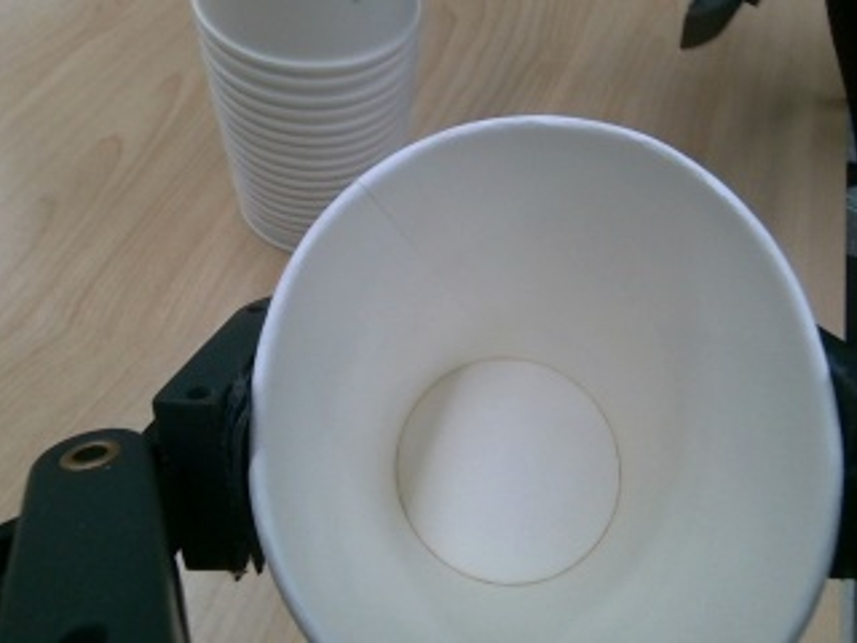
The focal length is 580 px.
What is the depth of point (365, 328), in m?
0.095
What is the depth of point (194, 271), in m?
0.239
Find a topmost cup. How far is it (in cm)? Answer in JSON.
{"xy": [301, 36], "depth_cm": 16.5}
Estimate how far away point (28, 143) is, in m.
0.258
